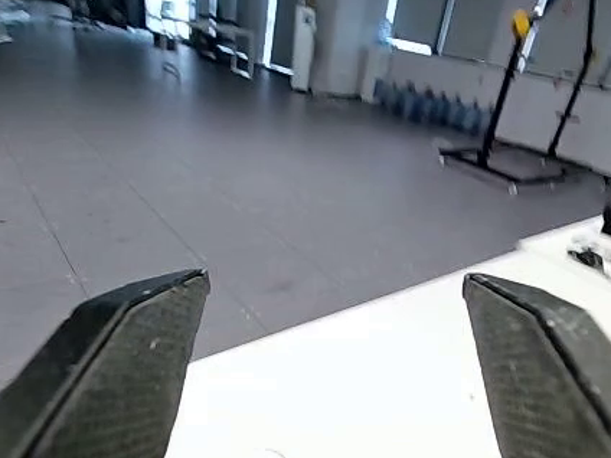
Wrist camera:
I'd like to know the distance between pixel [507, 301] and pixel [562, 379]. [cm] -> Best guess: 1.9 centimeters.
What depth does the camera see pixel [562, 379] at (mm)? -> Estimated at 56 millimeters.
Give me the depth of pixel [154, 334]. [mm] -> Estimated at 77 millimeters.
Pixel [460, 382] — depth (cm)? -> It's roughly 44.6 centimeters from the lens.
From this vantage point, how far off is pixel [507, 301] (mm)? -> Roughly 74 millimeters from the viewpoint.
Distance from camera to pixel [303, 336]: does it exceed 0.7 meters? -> No
